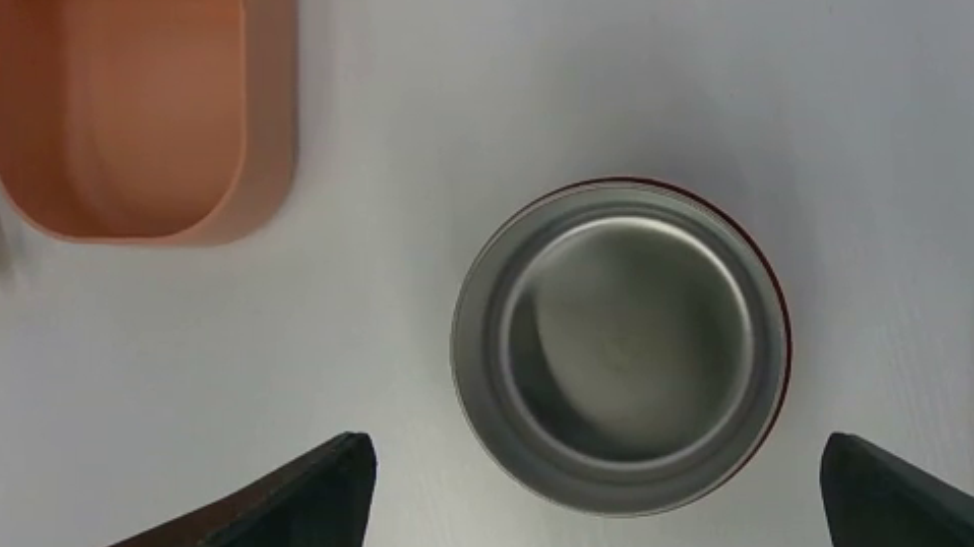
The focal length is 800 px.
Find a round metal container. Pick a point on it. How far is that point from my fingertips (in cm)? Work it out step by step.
Where the fingertips would meet: at (594, 454), depth ~ 14.9 cm
Round metal container: at (621, 332), depth ~ 30.7 cm
Forward = object depth - fingertip depth = 30.7 - 14.9 = 15.8 cm
Right of the fingertips ~ 0.8 cm
Down from the fingertips ~ -2.6 cm
Straight-line distance = sqrt(forward**2 + right**2 + down**2) = sqrt(15.8**2 + 0.8**2 + (-2.6)**2) = 16.0 cm
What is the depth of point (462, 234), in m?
0.317
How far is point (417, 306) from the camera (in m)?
0.320
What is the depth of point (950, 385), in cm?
30.2
